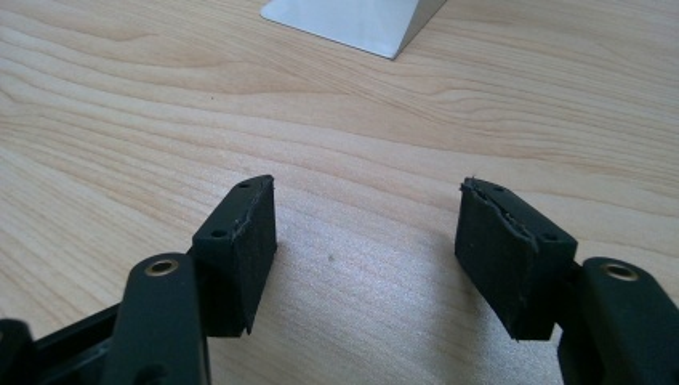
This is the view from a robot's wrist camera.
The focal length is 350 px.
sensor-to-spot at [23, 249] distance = 105 mm
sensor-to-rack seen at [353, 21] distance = 179 mm
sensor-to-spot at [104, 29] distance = 178 mm
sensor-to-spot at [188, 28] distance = 180 mm
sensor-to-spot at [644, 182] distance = 123 mm
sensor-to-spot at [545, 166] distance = 127 mm
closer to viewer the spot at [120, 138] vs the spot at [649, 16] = the spot at [120, 138]
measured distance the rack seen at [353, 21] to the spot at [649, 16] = 166 mm
